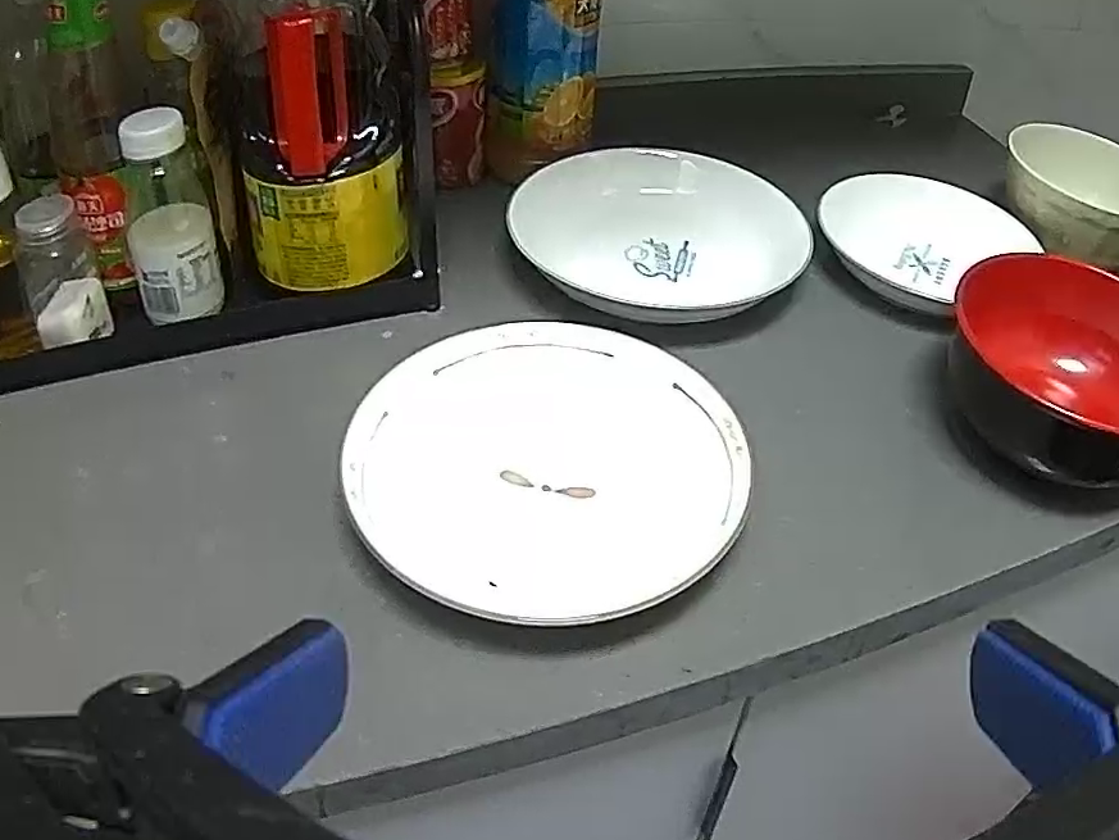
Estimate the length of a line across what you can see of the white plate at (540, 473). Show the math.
Actual size ≈ 19.7 cm
Edge pixels: (342, 473), (750, 473)
Size in the image = 750 - 342 = 408 px
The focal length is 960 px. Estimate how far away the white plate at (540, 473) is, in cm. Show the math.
Depth = focal length * actual size / size in the image = 960 * 19.7 / 408 = 46.4 cm
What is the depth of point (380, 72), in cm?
50.3
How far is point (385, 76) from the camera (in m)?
0.508
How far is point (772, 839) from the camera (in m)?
0.648
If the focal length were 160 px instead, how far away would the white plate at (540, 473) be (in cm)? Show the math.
Depth = focal length * actual size / size in the image = 160 * 19.7 / 408 = 7.7 cm
